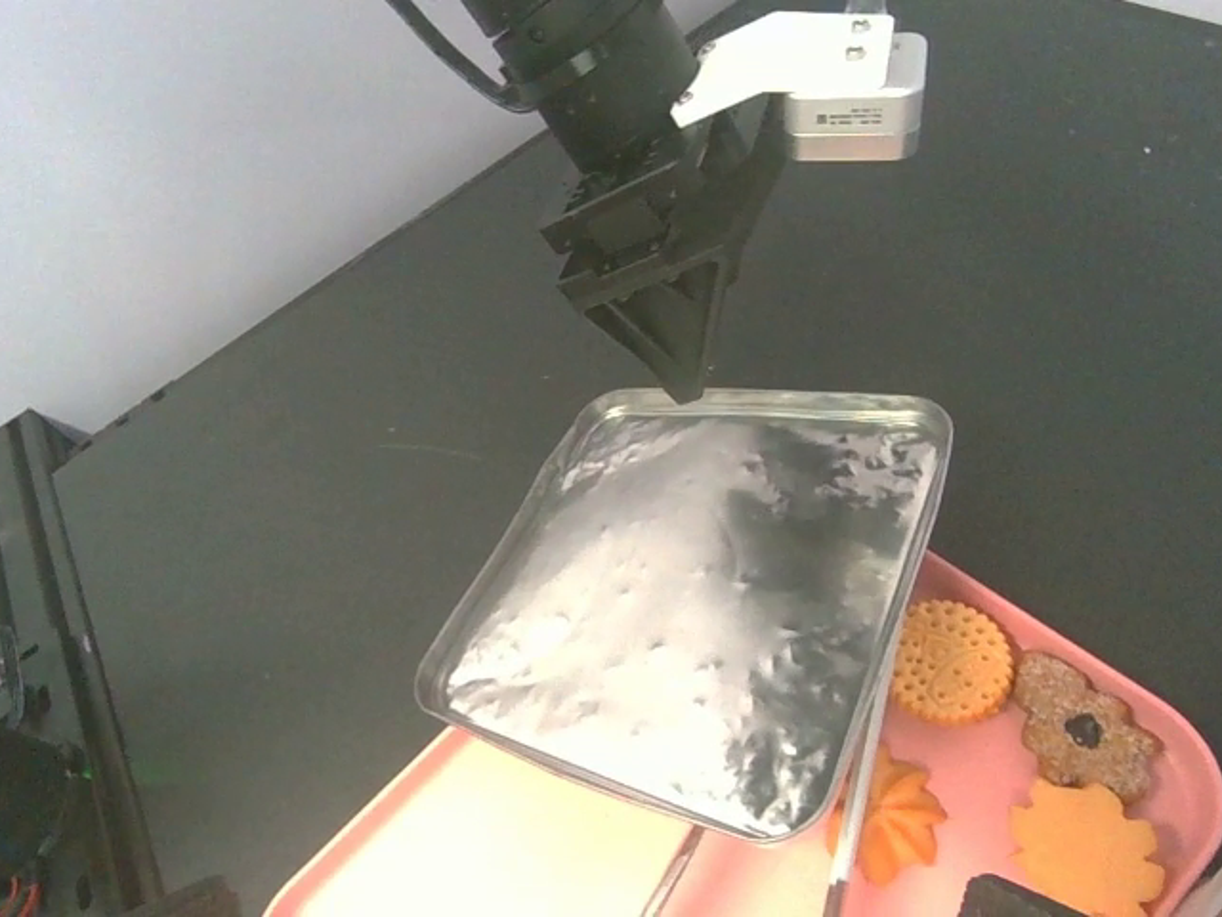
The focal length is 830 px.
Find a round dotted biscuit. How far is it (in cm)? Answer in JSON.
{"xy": [955, 663], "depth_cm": 30.4}
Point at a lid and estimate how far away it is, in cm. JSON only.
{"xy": [657, 654], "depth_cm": 30.4}
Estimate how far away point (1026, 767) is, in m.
0.285
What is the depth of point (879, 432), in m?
0.330
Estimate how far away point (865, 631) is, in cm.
28.2
